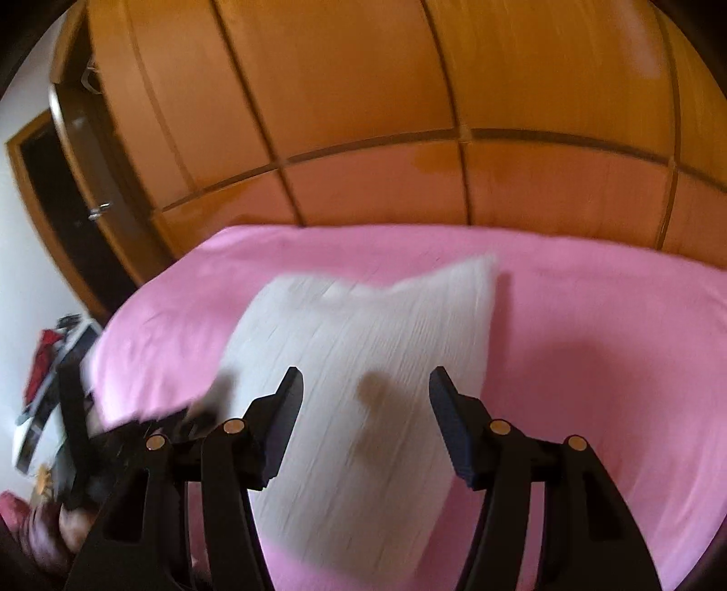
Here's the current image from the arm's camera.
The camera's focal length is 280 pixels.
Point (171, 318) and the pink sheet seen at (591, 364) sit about 64.9 centimetres from each other.
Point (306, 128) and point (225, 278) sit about 33.9 centimetres from each other.
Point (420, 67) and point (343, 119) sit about 17.1 centimetres from each other.
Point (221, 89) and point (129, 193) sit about 177.3 centimetres from each other.
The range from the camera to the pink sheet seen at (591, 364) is 19.6 centimetres.
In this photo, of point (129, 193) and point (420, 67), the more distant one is point (129, 193).
